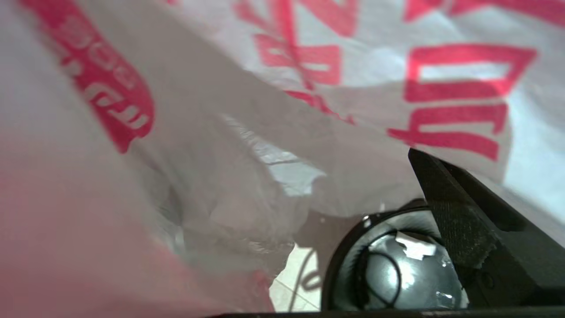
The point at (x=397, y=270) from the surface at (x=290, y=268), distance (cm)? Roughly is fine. About 21 centimetres
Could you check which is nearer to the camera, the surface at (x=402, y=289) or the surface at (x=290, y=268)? The surface at (x=402, y=289)
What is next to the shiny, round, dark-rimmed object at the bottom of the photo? A black, pointed gripper finger is next to it, on its right.
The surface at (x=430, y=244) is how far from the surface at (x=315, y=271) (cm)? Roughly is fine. About 22 centimetres
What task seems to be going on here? A gripper seems to be handling a thin plastic bag, though the exact goal isn't clear.
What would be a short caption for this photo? Close-up of a plastic bag with red print
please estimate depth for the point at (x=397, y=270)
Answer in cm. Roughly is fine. About 52 centimetres
